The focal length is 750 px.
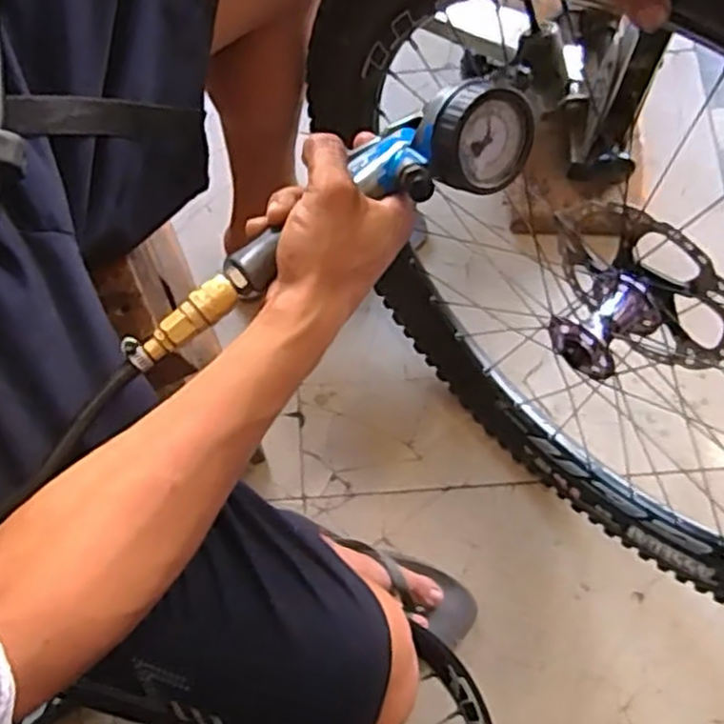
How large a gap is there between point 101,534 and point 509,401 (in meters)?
0.62

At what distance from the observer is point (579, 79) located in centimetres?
93.3

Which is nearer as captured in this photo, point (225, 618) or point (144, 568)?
point (144, 568)

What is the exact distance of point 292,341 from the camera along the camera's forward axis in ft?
1.32

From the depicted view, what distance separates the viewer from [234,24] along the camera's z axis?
574 mm

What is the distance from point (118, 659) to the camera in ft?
1.30

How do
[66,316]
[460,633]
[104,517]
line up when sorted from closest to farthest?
[104,517] < [66,316] < [460,633]

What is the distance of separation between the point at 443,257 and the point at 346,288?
0.60 m

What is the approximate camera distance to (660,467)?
0.92m

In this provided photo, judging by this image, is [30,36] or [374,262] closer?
[374,262]

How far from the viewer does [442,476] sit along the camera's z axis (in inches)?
37.25

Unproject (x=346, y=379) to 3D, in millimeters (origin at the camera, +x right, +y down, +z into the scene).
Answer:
(-21, 23, 979)

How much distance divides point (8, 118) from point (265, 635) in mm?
344

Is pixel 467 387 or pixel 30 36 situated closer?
pixel 30 36

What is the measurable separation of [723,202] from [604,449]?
1.263ft

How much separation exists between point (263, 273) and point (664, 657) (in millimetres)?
720

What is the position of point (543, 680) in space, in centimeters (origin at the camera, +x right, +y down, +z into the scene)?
(21.6, 37.9, 88.8)

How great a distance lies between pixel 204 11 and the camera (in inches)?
20.86

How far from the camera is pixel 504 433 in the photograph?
3.017ft

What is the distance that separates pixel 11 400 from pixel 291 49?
0.43 meters

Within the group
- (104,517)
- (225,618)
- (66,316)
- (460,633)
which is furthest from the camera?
(460,633)

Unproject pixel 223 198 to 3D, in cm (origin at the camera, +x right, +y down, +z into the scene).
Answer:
(-19.3, -22.8, 104.0)

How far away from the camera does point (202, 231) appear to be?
1.05 meters
